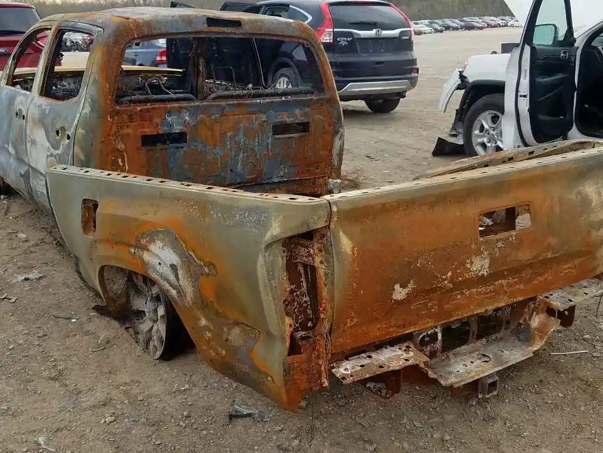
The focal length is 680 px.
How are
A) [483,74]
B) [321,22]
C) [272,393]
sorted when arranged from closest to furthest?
[272,393], [483,74], [321,22]

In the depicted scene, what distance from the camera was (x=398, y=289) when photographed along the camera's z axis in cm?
254

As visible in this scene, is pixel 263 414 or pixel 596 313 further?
pixel 596 313

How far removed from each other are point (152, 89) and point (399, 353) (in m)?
2.77

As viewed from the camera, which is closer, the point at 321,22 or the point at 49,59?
the point at 49,59

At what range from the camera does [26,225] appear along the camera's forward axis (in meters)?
5.43

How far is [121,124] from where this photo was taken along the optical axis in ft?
11.7

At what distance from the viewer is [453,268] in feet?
8.71

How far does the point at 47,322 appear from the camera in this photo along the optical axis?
3.81 metres

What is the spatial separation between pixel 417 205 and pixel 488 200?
1.12 feet

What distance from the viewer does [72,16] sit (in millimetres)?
4080

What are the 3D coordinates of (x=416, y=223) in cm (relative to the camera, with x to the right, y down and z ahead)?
(42, -1, 253)

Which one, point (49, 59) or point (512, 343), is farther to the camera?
point (49, 59)

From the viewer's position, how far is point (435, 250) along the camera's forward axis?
2588 mm

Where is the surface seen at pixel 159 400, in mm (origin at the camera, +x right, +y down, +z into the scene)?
(-637, 774, 3059)

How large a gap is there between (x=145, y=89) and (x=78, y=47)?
6.42 ft

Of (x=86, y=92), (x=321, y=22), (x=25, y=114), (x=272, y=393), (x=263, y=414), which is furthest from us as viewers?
(x=321, y=22)

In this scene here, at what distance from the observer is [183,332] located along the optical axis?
329 centimetres

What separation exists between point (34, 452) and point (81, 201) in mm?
1113

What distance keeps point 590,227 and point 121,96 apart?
8.31 ft

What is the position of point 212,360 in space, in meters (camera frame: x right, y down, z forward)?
(-0.35, 0.52, 2.69)

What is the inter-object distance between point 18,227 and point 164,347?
8.87 feet

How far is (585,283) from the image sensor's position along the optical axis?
128 inches
